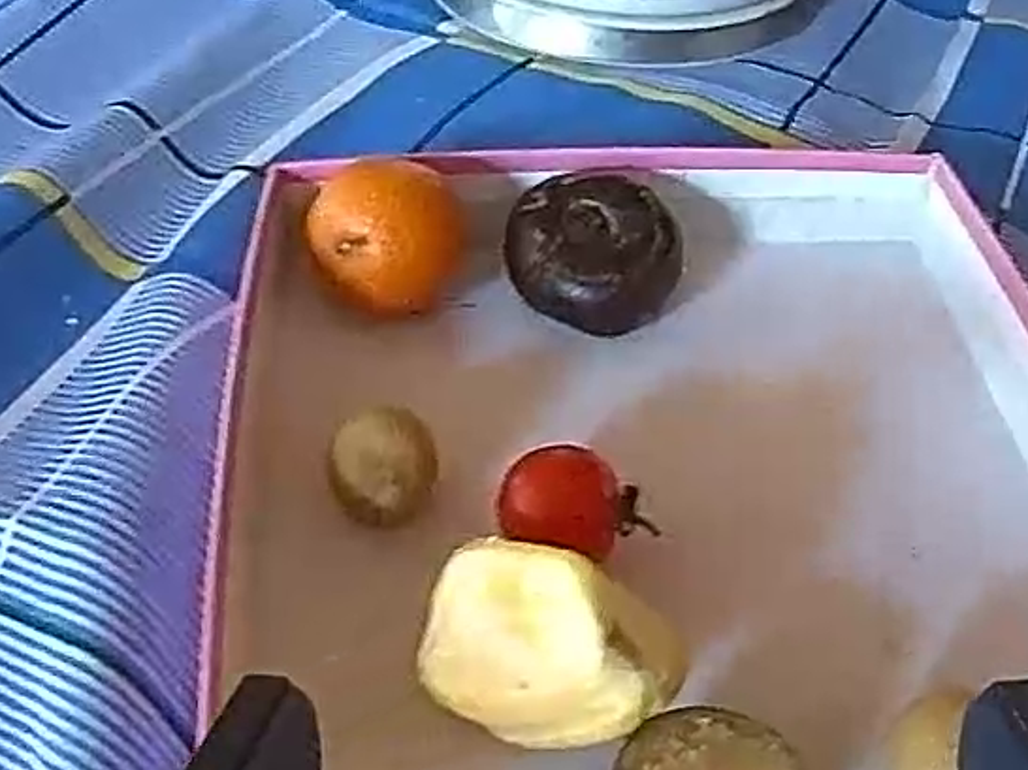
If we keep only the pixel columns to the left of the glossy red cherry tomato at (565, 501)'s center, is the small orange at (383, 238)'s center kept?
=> Yes.
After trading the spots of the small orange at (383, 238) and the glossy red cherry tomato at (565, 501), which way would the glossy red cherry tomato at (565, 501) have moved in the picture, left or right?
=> Left.
